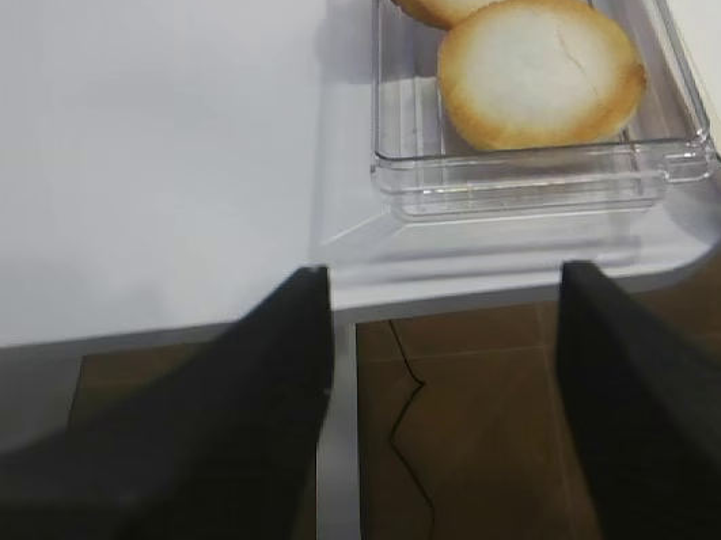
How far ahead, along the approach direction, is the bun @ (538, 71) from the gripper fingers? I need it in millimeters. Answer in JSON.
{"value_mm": 200}

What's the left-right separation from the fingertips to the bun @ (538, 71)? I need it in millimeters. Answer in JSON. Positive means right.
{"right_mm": 48}

